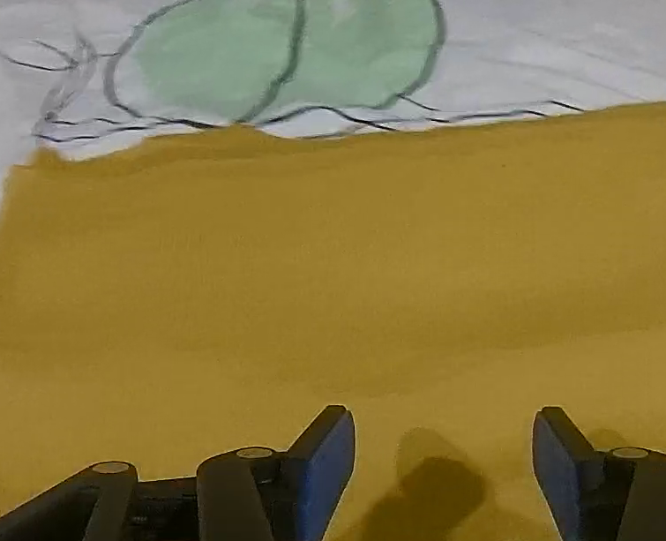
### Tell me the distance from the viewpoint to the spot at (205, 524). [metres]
I'd say 0.084 meters.

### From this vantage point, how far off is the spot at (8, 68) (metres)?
I'd say 0.432 meters.

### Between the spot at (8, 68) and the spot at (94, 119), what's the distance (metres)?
Estimated: 0.129 meters.

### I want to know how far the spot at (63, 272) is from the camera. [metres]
About 0.253 meters from the camera.

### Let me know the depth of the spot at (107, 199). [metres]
Roughly 0.291 meters from the viewpoint.

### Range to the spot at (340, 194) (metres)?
That's 0.284 meters.

